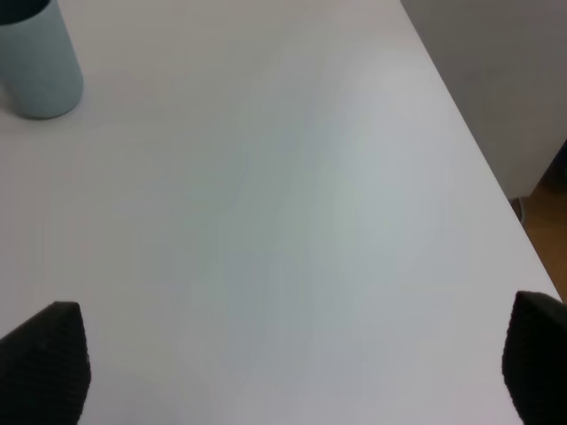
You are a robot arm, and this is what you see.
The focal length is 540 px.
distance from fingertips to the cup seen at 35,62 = 38 centimetres.
